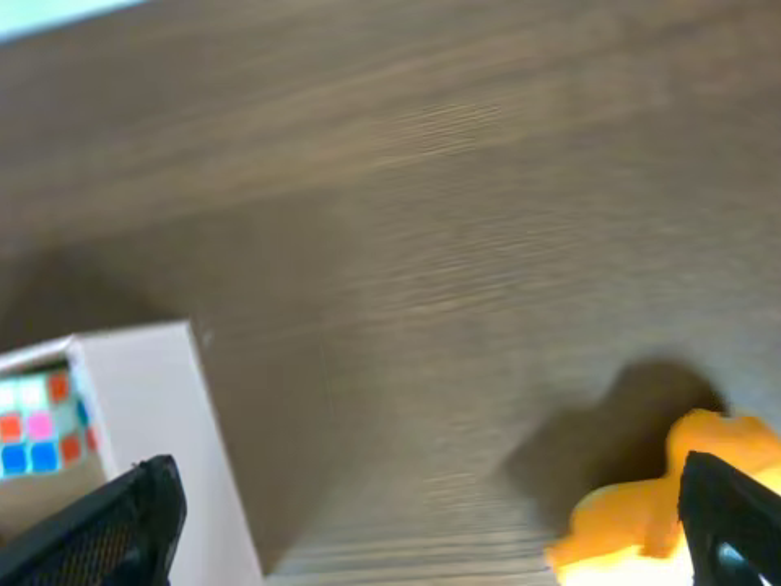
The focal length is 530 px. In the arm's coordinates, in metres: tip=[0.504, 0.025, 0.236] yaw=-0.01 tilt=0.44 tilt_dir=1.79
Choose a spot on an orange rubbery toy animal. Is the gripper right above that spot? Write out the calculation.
Orange rubbery toy animal: at (623, 546)
Where the gripper would land: (460, 344)
Error right in the picture: about 0.086 m
Error up in the picture: about -0.095 m
Picture right, in the arm's axes = (cos(yaw), sin(yaw)) = (cos(-0.01), sin(-0.01)) = (1.000, -0.010)
Picture up, in the arm's axes = (-sin(yaw), cos(yaw)) = (0.010, 1.000)
Move = error right * picture right + error up * picture up = 0.086 * (1.000, -0.010) + (-0.095) * (0.010, 1.000) = (0.085, -0.096) m
Goal = tip + move = (0.504, 0.025) + (0.085, -0.096) = (0.589, -0.071) m
Distance to move = sqrt(0.085^2 + (-0.096)^2) = 0.128 m
Lined up (within 0.02 m)? 0.128 >= 0.02, so no
